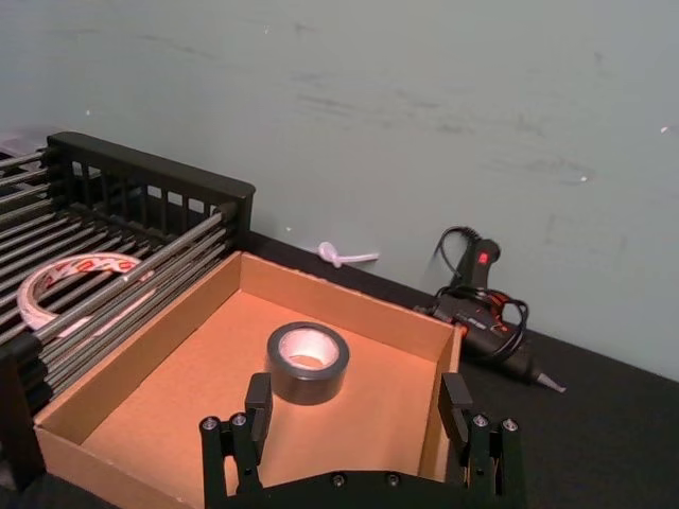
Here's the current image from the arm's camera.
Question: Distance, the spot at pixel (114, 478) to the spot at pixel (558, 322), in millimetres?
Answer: 390 mm

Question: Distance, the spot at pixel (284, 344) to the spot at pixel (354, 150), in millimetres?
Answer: 207 mm

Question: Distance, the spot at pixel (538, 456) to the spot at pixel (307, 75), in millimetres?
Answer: 371 mm

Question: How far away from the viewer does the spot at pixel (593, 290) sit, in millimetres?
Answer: 386 mm

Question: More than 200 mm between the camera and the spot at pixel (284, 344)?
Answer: yep

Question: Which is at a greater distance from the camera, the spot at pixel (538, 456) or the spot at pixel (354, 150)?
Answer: the spot at pixel (354, 150)

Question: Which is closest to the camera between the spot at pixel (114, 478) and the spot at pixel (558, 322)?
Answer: the spot at pixel (114, 478)

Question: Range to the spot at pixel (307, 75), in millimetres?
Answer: 396 mm

